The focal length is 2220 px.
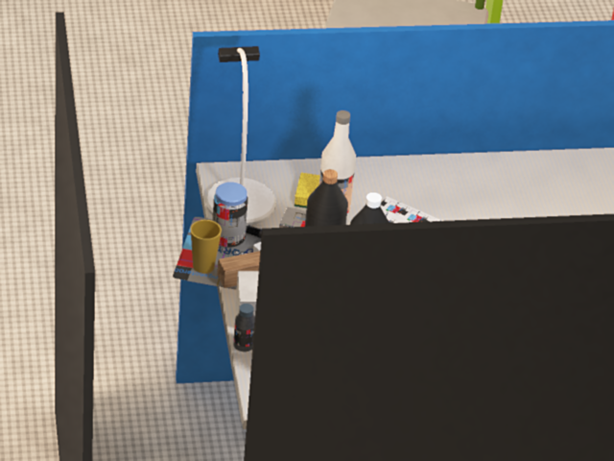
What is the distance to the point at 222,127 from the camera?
522.2 centimetres

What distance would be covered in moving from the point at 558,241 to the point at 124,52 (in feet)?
9.514

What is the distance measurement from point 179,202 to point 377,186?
127.5cm

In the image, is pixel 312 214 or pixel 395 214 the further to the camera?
pixel 395 214

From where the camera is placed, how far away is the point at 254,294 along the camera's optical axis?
4708mm

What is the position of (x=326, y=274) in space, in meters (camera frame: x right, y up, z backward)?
(0.037, -0.082, -4.162)

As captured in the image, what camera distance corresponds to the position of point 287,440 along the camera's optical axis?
4436 millimetres

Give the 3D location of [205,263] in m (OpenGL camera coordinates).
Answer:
(-0.221, -0.072, -4.847)

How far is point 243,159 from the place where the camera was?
195.89 inches

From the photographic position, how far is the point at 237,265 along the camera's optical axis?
4.824 m

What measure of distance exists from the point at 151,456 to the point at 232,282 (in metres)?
0.866

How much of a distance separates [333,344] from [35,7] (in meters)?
3.004

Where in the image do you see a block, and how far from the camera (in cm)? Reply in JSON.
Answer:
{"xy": [236, 265], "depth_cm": 482.3}

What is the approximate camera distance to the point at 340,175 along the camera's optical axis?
4.910 metres

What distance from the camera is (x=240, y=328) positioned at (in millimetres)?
4649

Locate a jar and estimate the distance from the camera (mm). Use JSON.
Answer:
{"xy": [230, 213], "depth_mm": 4872}

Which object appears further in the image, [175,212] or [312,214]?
[175,212]

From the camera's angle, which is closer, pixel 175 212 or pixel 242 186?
pixel 242 186

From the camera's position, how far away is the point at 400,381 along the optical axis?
14.361 feet
